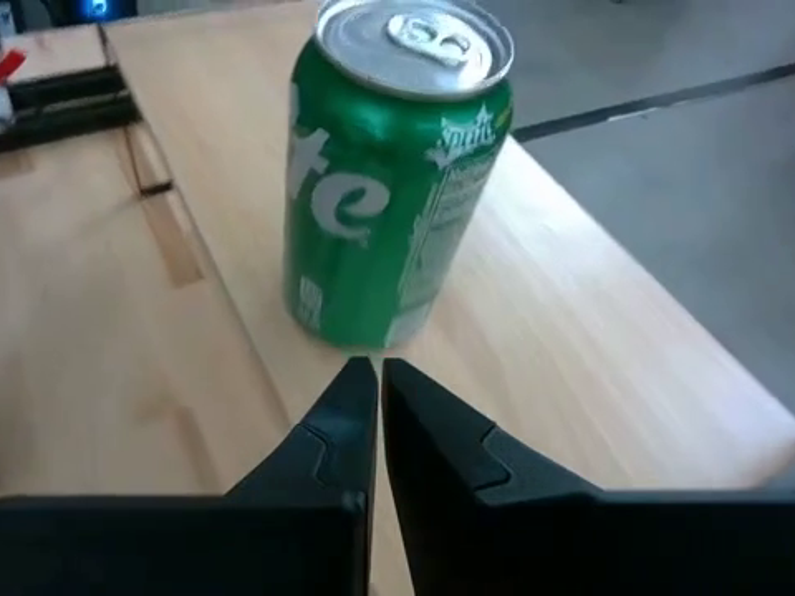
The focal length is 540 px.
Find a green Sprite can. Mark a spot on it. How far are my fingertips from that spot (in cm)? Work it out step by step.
Where the fingertips would meet: at (390, 383), depth ≈ 10.9 cm
Green Sprite can: at (398, 83), depth ≈ 14.1 cm
Forward = object depth - fingertip depth = 14.1 - 10.9 = 3.2 cm
Right of the fingertips ≈ 0.5 cm
Down from the fingertips ≈ -7.3 cm
Straight-line distance = sqrt(forward^2 + right^2 + down^2) = sqrt(3.2^2 + 0.5^2 + (-7.3)^2) = 8.0 cm
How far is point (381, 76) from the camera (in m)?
0.141
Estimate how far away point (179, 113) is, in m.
0.304
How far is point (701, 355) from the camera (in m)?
0.241
